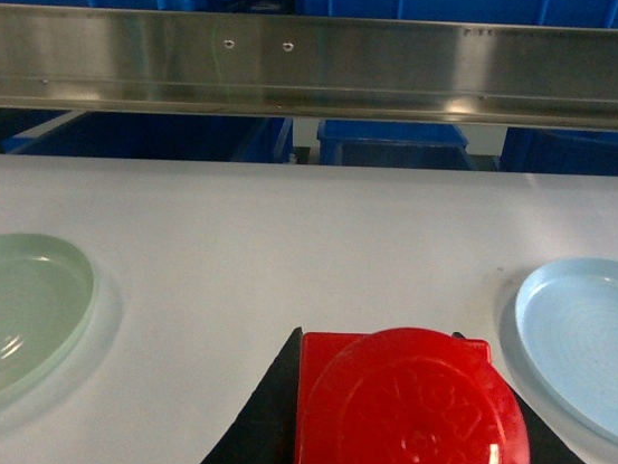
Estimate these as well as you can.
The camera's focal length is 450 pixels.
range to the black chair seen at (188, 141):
no black chair visible
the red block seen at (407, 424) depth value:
2.3 in
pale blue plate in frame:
yes
